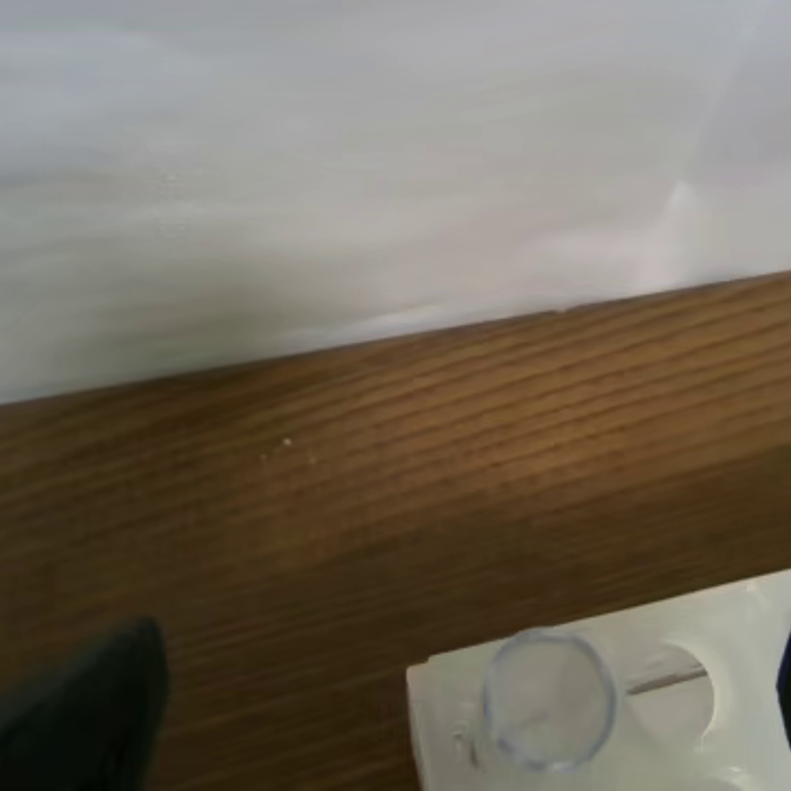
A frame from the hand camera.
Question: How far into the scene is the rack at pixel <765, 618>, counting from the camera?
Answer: I'd estimate 13.8 centimeters.

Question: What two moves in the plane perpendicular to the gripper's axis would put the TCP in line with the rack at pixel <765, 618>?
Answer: The alignment correction needed for the rack at pixel <765, 618> in gripper coordinates is 5.6 centimeters to the right and 2.4 centimeters down.

